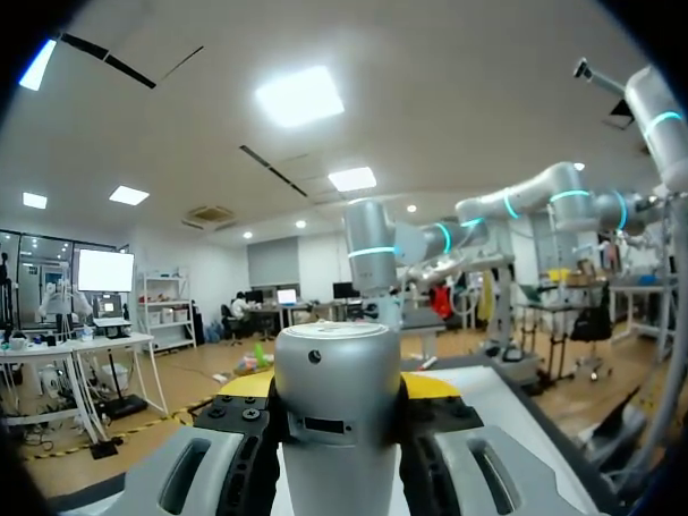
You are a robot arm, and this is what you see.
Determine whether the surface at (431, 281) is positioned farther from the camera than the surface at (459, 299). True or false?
False
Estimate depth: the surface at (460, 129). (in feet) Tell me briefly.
The surface at (460, 129) is at a depth of 7.2 ft.
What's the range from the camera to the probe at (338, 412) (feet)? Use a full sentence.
The range from the camera to the probe at (338, 412) is 0.2 ft.
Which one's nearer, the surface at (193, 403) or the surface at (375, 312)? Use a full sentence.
The surface at (193, 403) and the surface at (375, 312) differ in depth, and the closer of them is the surface at (375, 312).
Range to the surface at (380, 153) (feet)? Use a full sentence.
Looking through the camera, the surface at (380, 153) is about 9.2 ft away.
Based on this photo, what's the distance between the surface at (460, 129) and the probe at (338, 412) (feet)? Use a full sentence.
The estimated distance from the probe at (338, 412) to the surface at (460, 129) is 9.6 ft.
